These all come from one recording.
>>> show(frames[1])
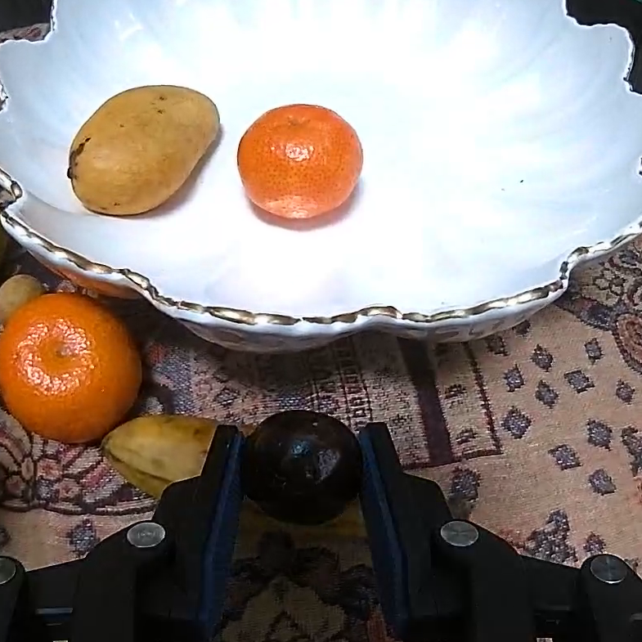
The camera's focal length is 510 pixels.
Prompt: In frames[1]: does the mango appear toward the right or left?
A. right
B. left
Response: B

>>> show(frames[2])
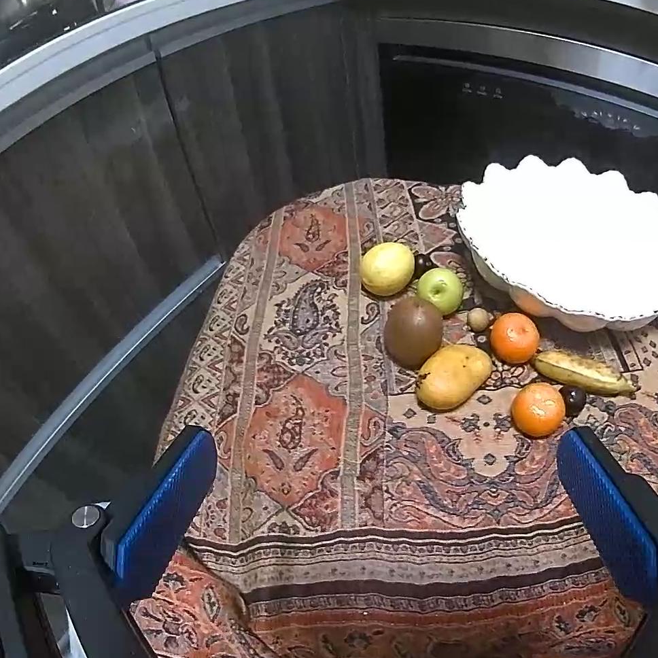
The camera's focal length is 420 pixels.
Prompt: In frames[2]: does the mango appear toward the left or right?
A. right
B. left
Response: A

